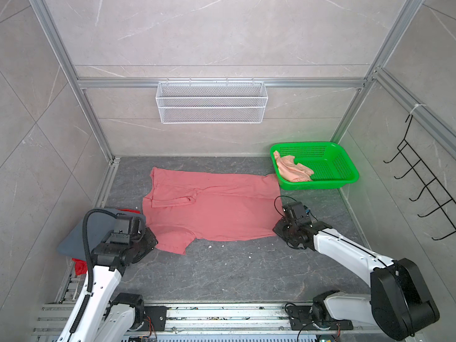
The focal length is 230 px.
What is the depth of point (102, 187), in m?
1.162
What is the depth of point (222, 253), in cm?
89.5
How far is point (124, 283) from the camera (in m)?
0.826
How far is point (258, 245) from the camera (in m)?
0.915
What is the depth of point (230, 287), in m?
0.817
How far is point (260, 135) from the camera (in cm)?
115.6
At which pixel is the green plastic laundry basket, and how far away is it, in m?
(298, 166), 1.133 m
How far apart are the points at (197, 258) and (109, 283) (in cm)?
44.1
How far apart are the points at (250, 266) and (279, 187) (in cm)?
40.4
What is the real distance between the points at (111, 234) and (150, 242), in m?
0.140
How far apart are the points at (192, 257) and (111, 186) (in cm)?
54.1
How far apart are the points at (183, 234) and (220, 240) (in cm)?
15.5
